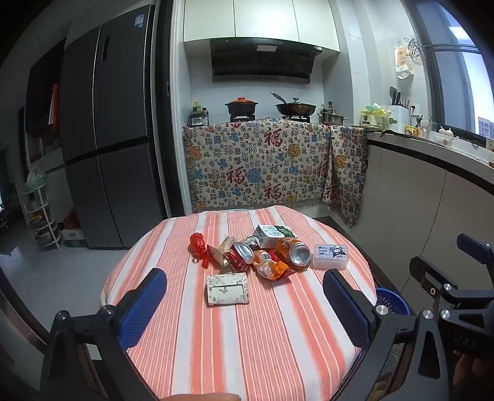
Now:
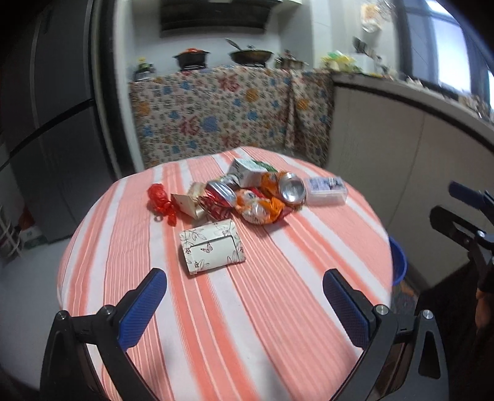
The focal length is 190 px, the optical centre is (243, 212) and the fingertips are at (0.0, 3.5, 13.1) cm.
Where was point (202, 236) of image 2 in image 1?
[222, 281]
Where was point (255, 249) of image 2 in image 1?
[259, 296]
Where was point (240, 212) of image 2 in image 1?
[256, 267]
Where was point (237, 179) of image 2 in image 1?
[259, 241]
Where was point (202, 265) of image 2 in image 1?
[218, 300]
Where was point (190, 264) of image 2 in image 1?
[210, 298]
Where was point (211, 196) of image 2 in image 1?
[233, 254]
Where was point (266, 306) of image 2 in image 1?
[253, 336]
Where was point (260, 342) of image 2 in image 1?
[240, 357]
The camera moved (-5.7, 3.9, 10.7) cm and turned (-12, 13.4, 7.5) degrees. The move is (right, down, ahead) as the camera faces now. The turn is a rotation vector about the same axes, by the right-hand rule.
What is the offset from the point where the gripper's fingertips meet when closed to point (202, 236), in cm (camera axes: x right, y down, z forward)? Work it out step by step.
Same point in image 1: (222, 281)
Lens distortion: small
Corrected for the turn = (222, 281) rotated by (12, -13.4, -7.5) degrees = (184, 246)
Disparity in x = 184 - 202 = -18 px
Pixels from centre = 184 - 243 = -59 px
Depth = (focal length * move right - pixels from centre * move ahead) / disparity = (190 * (-5.7) - (-59) * 10.7) / (-18) = (-1083 - (-631.3)) / (-18) = -451.7 / (-18) = 25.1 cm
Right of the camera: about -5.6 cm
Down from the camera: about 3.3 cm
From the fingertips = (right, down, depth) - fingertips = (-5.6, 3.3, 25.1) - (0.0, 3.5, 13.1) = (-5.6, -0.2, 12.0) cm
Between the fingers? no
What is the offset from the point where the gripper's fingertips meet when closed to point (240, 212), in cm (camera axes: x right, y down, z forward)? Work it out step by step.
Same point in image 1: (256, 267)
Lens distortion: small
Corrected for the turn = (256, 267) rotated by (12, -13.4, -7.5) degrees = (216, 227)
Disparity in x = 216 - 240 = -24 px
Pixels from centre = 216 - 243 = -27 px
Depth = (focal length * move right - pixels from centre * move ahead) / disparity = (190 * (-5.7) - (-27) * 10.7) / (-24) = (-1083 - (-288.9)) / (-24) = -794.1 / (-24) = 33.1 cm
Right of the camera = (x - centre x) * depth / focal length = (240 - 243) * 33.1 / 190 = -0.5 cm
Down from the camera = (y - centre y) * depth / focal length = (212 - 212) * 33.1 / 190 = 0.0 cm
From the fingertips = (right, down, depth) - fingertips = (-0.5, 0.0, 33.1) - (0.0, 3.5, 13.1) = (-0.5, -3.5, 20.0) cm
Between the fingers? no
